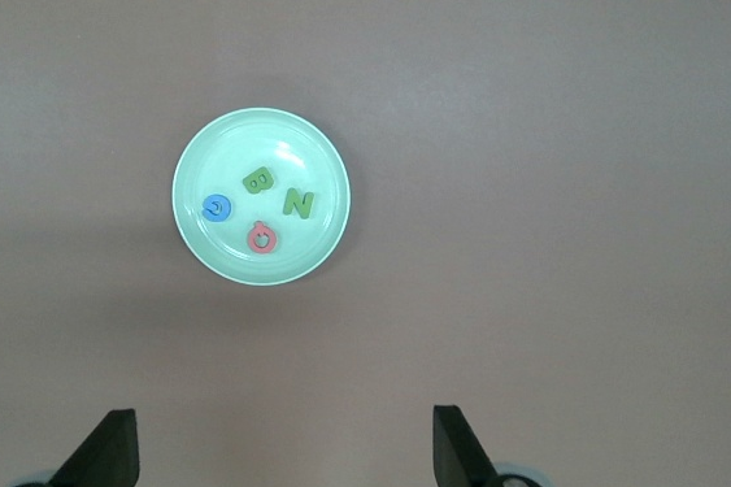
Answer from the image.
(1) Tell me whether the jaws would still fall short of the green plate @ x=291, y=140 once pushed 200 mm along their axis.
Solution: Yes
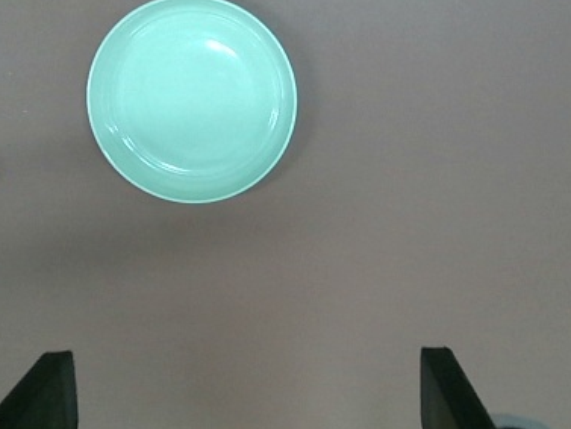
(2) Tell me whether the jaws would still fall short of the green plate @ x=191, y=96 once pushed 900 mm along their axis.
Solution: No
